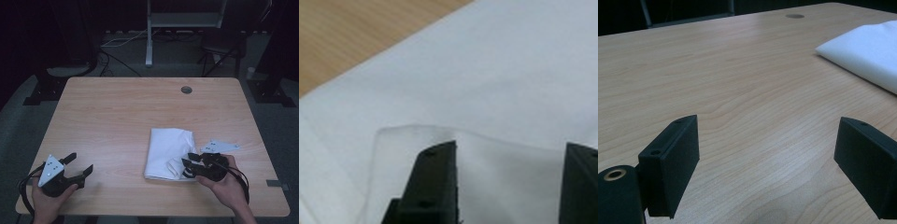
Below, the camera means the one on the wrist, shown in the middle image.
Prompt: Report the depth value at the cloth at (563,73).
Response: 17.3 cm.

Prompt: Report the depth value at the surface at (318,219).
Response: 15.3 cm.

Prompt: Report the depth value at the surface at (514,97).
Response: 17.3 cm.

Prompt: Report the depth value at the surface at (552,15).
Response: 19.7 cm.

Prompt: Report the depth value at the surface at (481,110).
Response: 17.2 cm.

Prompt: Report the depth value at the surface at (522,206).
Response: 12.1 cm.

